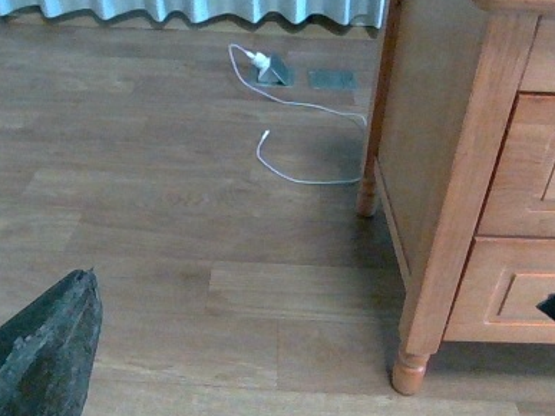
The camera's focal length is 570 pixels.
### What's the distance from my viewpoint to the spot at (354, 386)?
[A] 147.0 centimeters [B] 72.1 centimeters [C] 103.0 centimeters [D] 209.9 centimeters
B

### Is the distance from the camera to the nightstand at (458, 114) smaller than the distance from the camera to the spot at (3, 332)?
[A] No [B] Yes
A

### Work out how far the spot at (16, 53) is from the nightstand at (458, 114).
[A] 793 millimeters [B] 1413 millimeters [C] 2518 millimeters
B

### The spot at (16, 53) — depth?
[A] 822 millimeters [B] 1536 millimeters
B

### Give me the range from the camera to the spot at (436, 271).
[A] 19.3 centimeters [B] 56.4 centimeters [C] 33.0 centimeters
B

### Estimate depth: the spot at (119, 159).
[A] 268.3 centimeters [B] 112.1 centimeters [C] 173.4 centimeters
B

